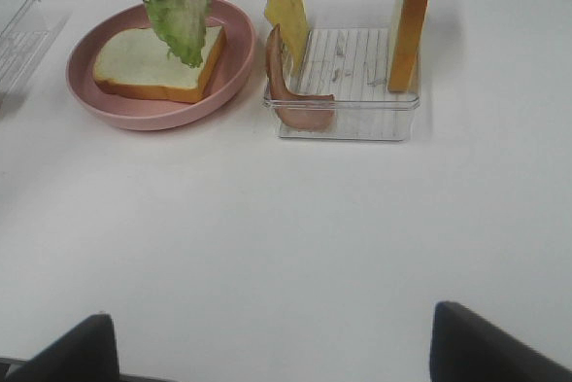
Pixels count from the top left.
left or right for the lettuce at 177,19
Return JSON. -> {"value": "left"}
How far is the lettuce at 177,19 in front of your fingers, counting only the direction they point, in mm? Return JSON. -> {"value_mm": 388}
